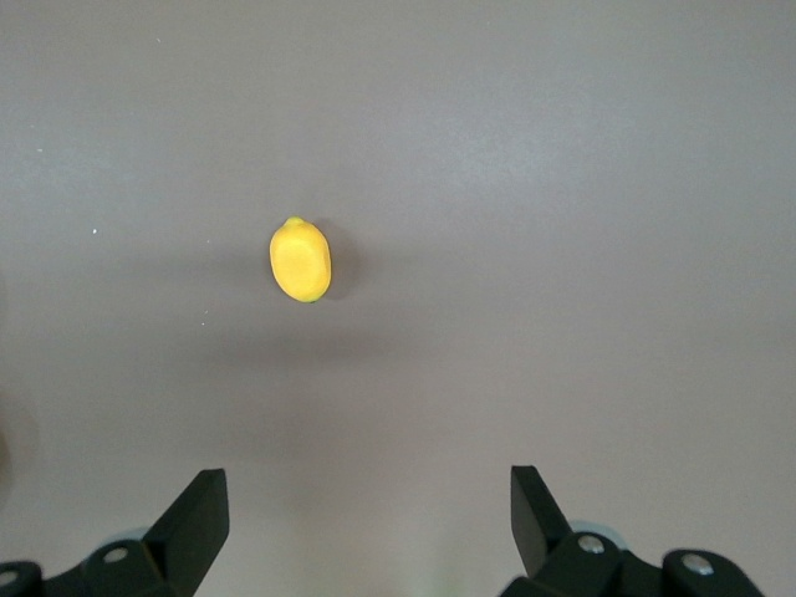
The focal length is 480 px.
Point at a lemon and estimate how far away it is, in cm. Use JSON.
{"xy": [300, 248], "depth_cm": 48.9}
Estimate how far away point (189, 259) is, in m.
0.55
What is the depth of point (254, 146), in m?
0.52
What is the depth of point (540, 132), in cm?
50.6
